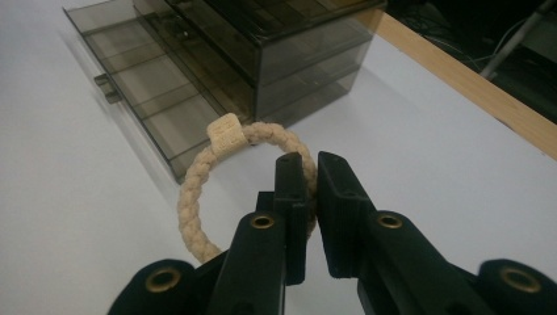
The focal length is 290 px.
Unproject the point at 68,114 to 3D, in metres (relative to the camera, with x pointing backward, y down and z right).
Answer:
(-0.252, -0.038, -0.186)

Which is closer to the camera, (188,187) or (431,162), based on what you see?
(188,187)

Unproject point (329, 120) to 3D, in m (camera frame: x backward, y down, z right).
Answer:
(-0.291, -0.038, 0.052)

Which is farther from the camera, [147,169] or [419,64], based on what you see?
[419,64]

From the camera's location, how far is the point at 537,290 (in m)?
0.05

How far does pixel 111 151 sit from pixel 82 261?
9.0 centimetres

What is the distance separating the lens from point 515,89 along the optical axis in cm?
140.0

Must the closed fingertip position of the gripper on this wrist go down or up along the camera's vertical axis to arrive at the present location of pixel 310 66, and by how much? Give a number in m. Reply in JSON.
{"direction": "up", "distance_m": 0.079}

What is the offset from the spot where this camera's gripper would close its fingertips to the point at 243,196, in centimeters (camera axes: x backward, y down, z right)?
(-11.7, 2.5, -3.6)

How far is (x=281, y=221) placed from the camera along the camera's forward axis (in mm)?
66

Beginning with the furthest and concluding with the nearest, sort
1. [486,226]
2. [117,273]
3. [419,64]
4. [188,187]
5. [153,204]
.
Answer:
[419,64] → [486,226] → [153,204] → [117,273] → [188,187]

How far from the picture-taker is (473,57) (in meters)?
1.56

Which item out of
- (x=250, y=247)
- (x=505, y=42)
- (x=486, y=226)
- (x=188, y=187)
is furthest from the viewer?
(x=505, y=42)

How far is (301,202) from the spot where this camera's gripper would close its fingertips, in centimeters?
4.3

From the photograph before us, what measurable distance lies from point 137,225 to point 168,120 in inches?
3.94

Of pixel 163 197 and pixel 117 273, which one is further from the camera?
pixel 163 197

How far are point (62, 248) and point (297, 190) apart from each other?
19.4 centimetres

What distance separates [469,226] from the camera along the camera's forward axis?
0.24 meters

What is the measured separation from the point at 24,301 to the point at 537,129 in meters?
0.52

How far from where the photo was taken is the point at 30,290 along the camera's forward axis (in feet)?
0.56

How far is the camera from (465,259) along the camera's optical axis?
22.1cm

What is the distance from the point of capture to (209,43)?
0.23 metres

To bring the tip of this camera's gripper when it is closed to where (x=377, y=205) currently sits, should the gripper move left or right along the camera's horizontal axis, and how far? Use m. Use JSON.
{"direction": "right", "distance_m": 0.075}

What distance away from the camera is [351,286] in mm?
199

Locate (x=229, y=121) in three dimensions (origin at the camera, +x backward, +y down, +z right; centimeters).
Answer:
(-9.6, -1.2, -1.7)

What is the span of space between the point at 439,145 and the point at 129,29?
1.197 feet

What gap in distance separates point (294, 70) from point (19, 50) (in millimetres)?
288
